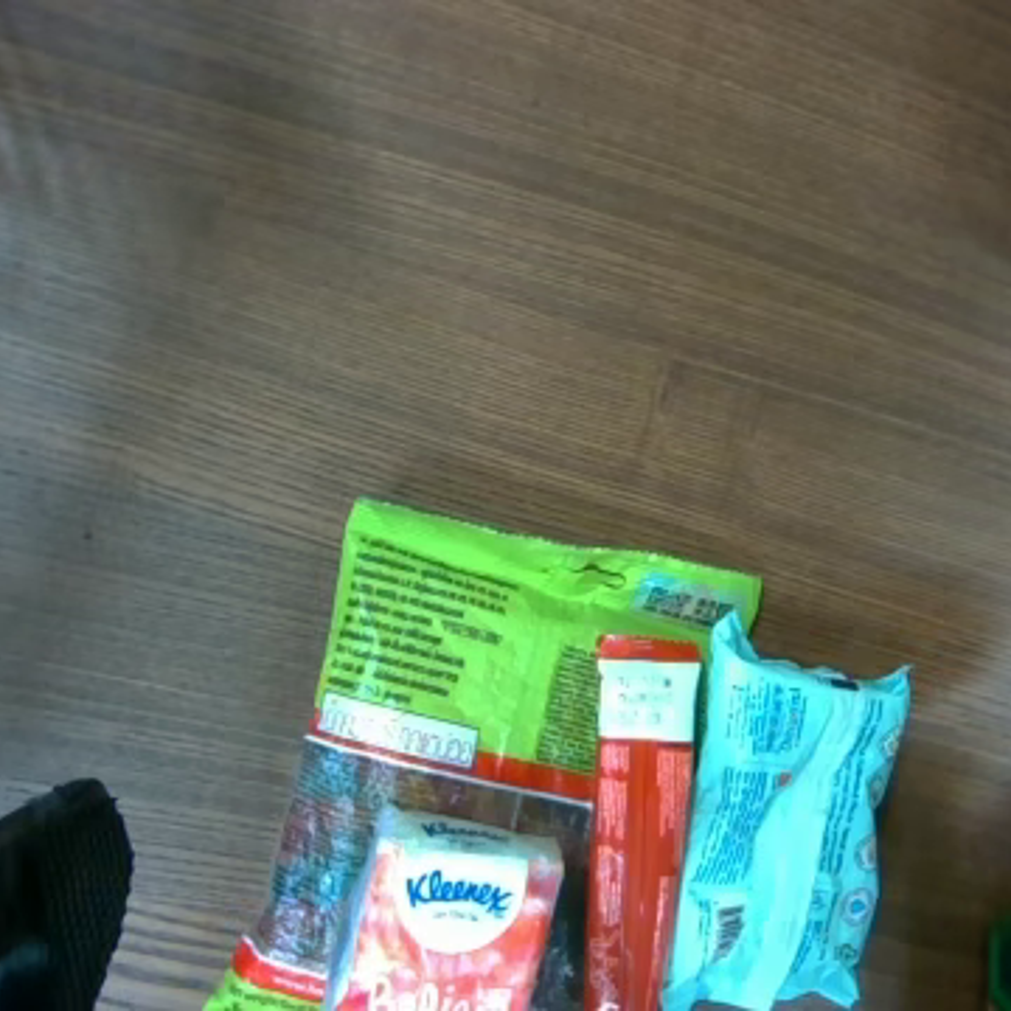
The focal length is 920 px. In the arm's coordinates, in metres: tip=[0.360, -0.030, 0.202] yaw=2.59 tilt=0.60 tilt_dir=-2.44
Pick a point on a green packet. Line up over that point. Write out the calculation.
Green packet: pixel (476, 608)
Going straight down, the gripper lands at: (448, 683)
Gap right in the image ≈ 0.008 m
Gap up in the image ≈ 0.023 m
Image right, in the arm's axes = (cos(yaw), sin(yaw)) = (cos(2.59), sin(2.59)) = (-0.852, 0.524)
Image up, in the arm's axes = (-sin(yaw), cos(yaw)) = (-0.524, -0.852)
Move = gap right × image right + gap up × image up = 0.008 × (-0.852, 0.524) + 0.023 × (-0.524, -0.852) = (-0.019, -0.015) m
New position = tip + move = (0.360, -0.030) + (-0.019, -0.015) = (0.341, -0.045) m
Length of the move = √((-0.019)² + (-0.015)²) = 0.024 m
Already lined up (within 0.02 m)? 0.024 ≥ 0.02, so no
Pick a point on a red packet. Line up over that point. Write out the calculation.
Red packet: pixel (650, 669)
Going straight down, the gripper lands at: (448, 683)
Gap right in the image ≈ 0.063 m
Gap up in the image ≈ 0.005 m
Image right, in the arm's axes = (cos(yaw), sin(yaw)) = (cos(2.59), sin(2.59)) = (-0.852, 0.524)
Image up, in the arm's axes = (-sin(yaw), cos(yaw)) = (-0.524, -0.852)
Move = gap right × image right + gap up × image up = 0.063 × (-0.852, 0.524) + 0.005 × (-0.524, -0.852) = (-0.056, 0.029) m
New position = tip + move = (0.360, -0.030) + (-0.056, 0.029) = (0.304, -0.001) m
Length of the move = √((-0.056)² + 0.029²) = 0.063 m
Already lined up (within 0.02 m)? 0.063 ≥ 0.02, so no
